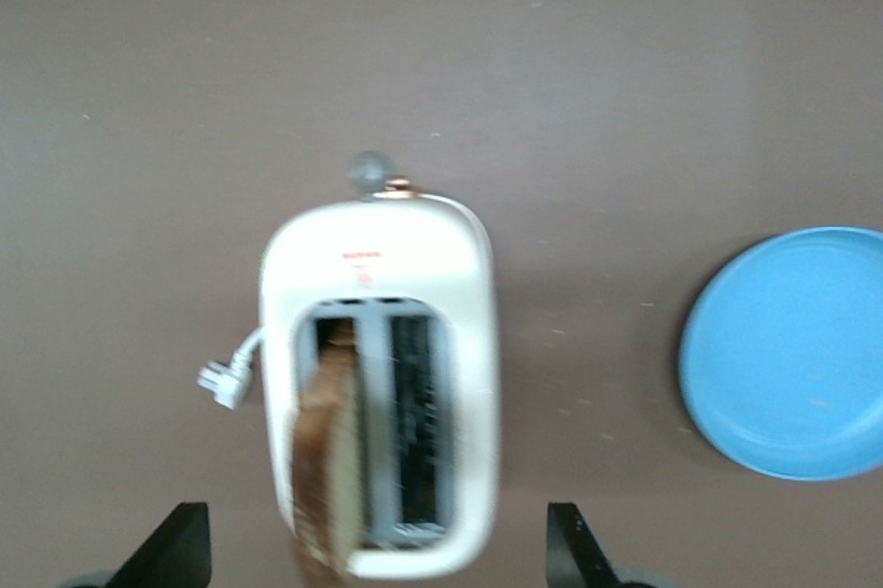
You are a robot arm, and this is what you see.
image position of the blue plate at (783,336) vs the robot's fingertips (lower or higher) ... higher
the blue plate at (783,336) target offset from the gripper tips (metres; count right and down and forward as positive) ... (0.298, -0.008, 0.282)
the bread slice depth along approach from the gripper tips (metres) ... 0.088
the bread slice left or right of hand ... left
